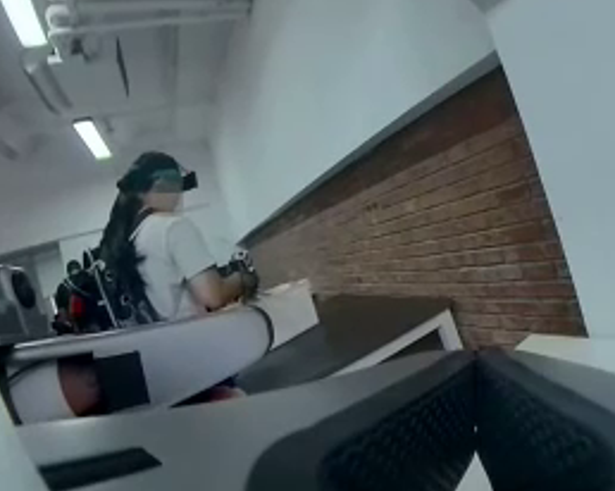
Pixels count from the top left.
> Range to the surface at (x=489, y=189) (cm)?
It's 94.4 cm away.
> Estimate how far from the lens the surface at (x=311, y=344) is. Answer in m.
Roughly 1.488 m.
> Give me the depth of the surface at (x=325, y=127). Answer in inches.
I'd estimate 62.3 in.
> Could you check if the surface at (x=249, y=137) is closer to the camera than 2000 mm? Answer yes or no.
no
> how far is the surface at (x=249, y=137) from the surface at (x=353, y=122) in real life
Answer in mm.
They're about 1950 mm apart.
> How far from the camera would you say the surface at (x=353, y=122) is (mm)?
I'd say 1321 mm.
